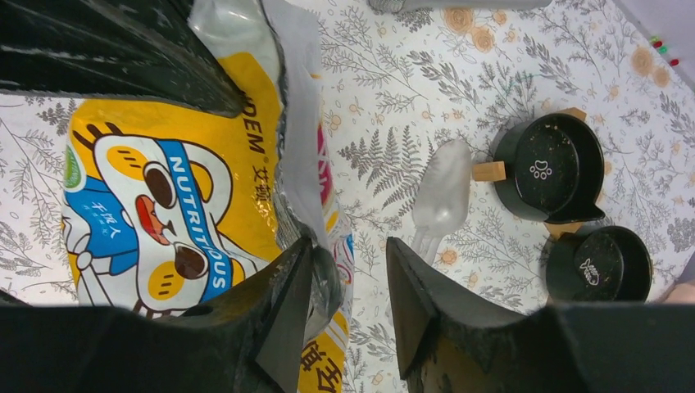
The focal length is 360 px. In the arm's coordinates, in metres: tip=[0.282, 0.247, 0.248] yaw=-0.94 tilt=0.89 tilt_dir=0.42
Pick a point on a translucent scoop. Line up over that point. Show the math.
Translucent scoop: pixel (440, 210)
Going straight down, the gripper lands at: (297, 214)
Error right in the image ≈ 0.157 m
Error up in the image ≈ 0.002 m
Image right, in the arm's axes = (cos(yaw), sin(yaw)) = (cos(-0.94), sin(-0.94)) = (0.590, -0.808)
Image up, in the arm's axes = (-sin(yaw), cos(yaw)) = (0.808, 0.590)
Move = error right × image right + error up × image up = 0.157 × (0.590, -0.808) + 0.002 × (0.808, 0.590) = (0.094, -0.126) m
New position = tip + move = (0.282, 0.247) + (0.094, -0.126) = (0.376, 0.121) m
Length of the move = √(0.094² + (-0.126)²) = 0.157 m
Lined up before moving (within 0.02 m)? 0.157 ≥ 0.02, so no
